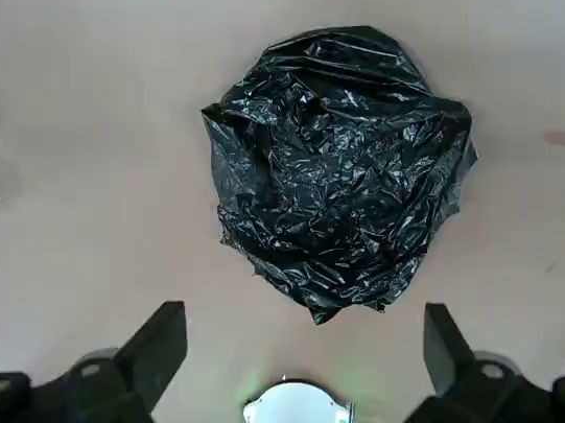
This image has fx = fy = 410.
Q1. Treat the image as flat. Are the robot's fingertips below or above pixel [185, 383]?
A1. above

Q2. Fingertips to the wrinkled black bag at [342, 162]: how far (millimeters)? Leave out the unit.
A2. 395

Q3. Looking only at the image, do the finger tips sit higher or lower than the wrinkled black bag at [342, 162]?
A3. lower

